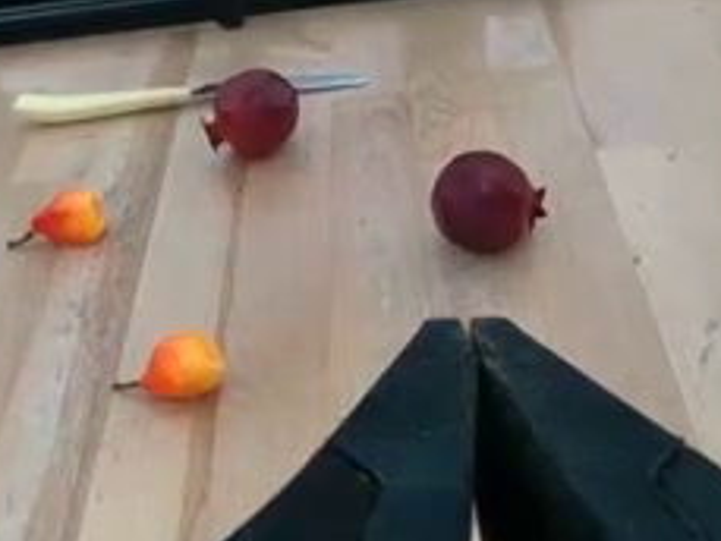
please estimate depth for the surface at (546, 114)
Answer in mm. about 568 mm
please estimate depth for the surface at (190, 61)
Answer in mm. about 662 mm
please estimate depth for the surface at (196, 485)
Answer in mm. about 400 mm
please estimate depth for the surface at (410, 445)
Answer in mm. about 75 mm
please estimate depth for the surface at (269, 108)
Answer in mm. about 547 mm
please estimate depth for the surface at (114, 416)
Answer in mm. about 432 mm
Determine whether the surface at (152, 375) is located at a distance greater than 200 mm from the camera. yes
